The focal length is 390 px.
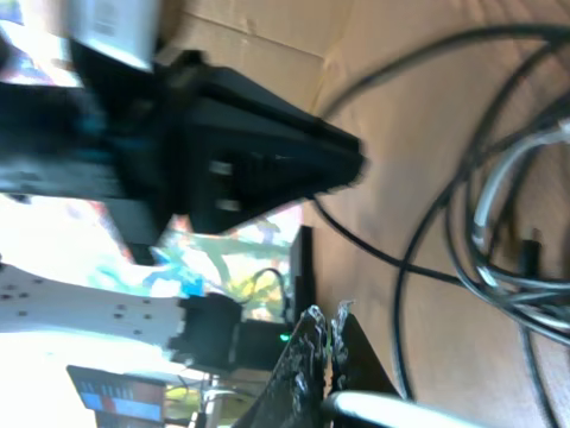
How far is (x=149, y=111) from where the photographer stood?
0.160m

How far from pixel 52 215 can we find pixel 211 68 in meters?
1.285

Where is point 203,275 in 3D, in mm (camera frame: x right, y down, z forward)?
(-271, 207, 1337)

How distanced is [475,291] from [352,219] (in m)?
0.266

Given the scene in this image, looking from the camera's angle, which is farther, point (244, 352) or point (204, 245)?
point (204, 245)

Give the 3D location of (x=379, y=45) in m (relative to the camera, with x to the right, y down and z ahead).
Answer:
(0.125, -0.222, 0.496)

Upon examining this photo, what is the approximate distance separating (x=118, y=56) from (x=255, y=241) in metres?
1.123

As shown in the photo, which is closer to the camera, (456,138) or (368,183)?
(456,138)

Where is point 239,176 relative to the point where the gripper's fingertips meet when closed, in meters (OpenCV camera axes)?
(-0.029, -0.051, 0.083)

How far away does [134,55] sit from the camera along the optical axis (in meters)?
0.140

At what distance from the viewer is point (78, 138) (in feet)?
0.541

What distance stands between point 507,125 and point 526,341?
0.124 metres

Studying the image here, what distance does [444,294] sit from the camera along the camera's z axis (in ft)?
0.805

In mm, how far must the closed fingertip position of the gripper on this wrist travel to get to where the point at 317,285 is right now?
454

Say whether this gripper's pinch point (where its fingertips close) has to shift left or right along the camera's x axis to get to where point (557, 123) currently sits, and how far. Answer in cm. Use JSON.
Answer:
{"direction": "right", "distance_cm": 12.8}

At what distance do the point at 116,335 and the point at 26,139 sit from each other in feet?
1.029

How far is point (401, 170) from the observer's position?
34.9 centimetres

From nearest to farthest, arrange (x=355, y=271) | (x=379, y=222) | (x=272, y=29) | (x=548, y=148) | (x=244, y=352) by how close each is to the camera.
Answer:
(x=548, y=148)
(x=379, y=222)
(x=355, y=271)
(x=244, y=352)
(x=272, y=29)

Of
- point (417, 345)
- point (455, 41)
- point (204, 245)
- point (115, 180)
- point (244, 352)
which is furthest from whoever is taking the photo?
point (204, 245)

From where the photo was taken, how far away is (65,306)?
1.417 feet

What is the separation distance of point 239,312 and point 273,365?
79mm

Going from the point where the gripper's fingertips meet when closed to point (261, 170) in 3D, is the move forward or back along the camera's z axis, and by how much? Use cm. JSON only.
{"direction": "forward", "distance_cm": 8.1}

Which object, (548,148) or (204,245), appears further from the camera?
(204,245)

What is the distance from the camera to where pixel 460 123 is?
10.57 inches

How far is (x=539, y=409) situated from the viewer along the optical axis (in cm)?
15.9

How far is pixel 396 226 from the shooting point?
13.22 inches

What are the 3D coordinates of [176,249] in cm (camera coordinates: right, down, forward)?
(-34.7, 11.3, 128.2)
